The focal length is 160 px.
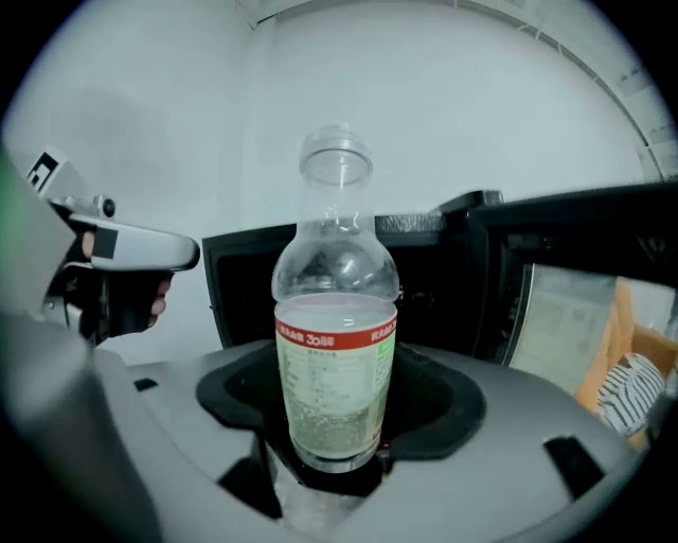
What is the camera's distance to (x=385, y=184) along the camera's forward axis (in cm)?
45.3

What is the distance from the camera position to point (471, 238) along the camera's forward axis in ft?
0.367

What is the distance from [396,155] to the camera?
42.8cm

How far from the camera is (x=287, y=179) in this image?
510 millimetres

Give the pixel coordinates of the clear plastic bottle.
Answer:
[335, 349]

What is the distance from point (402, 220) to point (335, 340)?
0.136m

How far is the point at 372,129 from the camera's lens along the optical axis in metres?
0.427

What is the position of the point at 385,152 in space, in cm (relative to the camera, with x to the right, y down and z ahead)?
(14.7, -35.8, 43.4)

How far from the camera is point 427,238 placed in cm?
14.8

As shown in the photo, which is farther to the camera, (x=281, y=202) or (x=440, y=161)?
(x=281, y=202)

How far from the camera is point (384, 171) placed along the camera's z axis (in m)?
0.446

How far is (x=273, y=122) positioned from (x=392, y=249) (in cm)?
70.5

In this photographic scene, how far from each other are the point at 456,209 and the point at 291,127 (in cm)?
64.1

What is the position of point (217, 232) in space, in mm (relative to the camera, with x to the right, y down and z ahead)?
(-478, -129, 541)

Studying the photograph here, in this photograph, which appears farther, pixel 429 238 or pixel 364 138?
pixel 364 138

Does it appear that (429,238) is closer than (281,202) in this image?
Yes

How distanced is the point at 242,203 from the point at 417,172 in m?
0.608

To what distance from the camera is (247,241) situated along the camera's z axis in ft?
0.622
